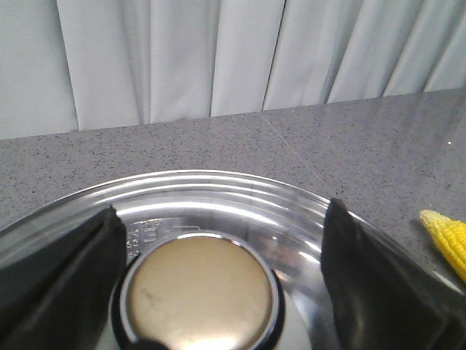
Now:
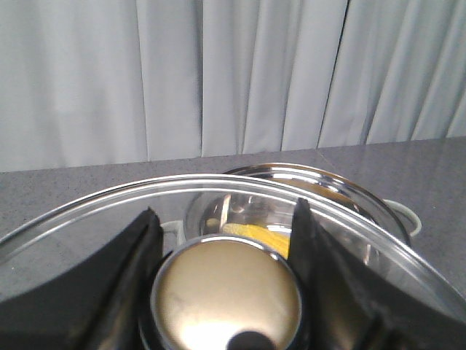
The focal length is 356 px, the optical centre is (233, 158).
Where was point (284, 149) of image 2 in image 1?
[214, 115]
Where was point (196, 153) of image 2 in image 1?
[70, 124]
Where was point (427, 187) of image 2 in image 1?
[414, 171]
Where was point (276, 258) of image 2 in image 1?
moved
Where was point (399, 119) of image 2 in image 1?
[372, 67]
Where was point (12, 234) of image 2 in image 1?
out of view
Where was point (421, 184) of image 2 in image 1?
[407, 165]
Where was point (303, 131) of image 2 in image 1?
[242, 87]
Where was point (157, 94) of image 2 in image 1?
out of view
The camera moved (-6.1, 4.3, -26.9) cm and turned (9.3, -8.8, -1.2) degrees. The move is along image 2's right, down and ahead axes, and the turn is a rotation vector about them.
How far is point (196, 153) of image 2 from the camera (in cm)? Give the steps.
Match in image 1: (70, 124)
Lens distortion: small
Without the rotation = (70, 124) rotated by (-9.3, 8.8, 1.2) degrees = (133, 180)
Parallax in x = 133 - 196 = -63 px
Pixels from centre = 133 - 233 = -100 px
Depth = (focal length · move right - pixels from centre · move ahead) / parallax = (356 · (-6.1) - (-100) · (-26.9)) / (-63) = (-2171.6 - 2690) / (-63) = -4861.6 / (-63) = 77.2 cm
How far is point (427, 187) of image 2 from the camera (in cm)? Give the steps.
Match in image 1: (414, 171)
Lens distortion: small
Without the rotation = (414, 171) rotated by (-9.3, 8.8, 1.2) degrees = (493, 239)
Parallax in x = 493 - 427 = 66 px
Pixels from centre = 493 - 233 = 260 px
Depth = (focal length · move right - pixels from centre · move ahead) / parallax = (356 · (-6.1) - 260 · (-26.9)) / 66 = (-2171.6 - (-6994)) / 66 = 4822.4 / 66 = 73.1 cm
